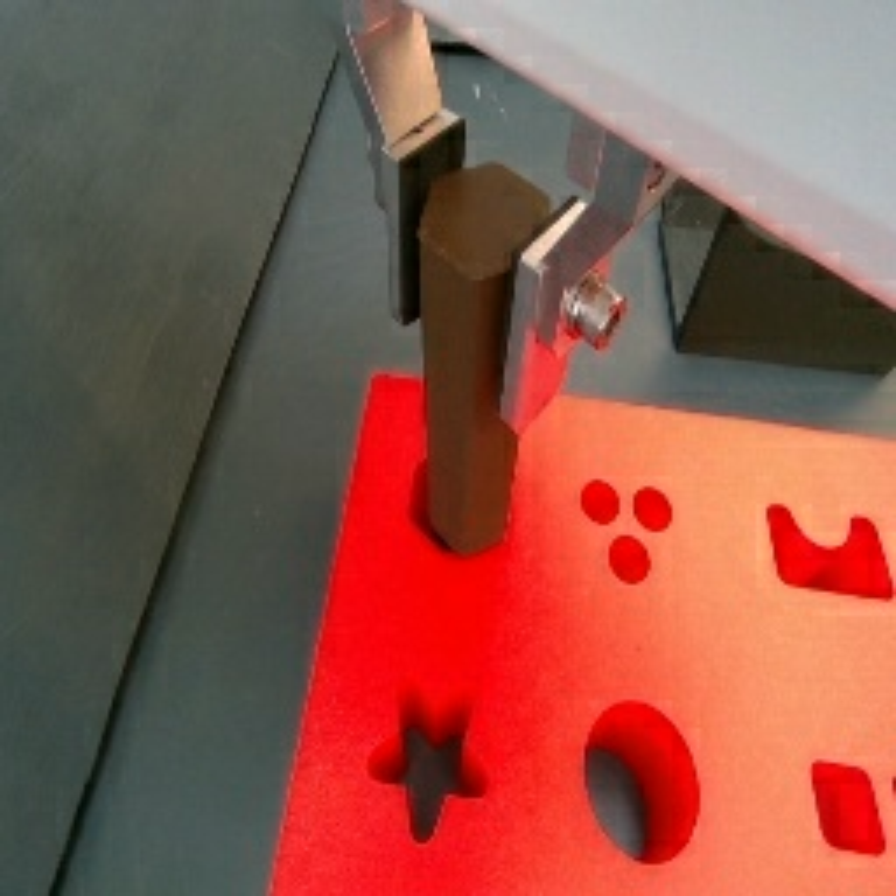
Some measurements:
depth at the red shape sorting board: 0.192 meters
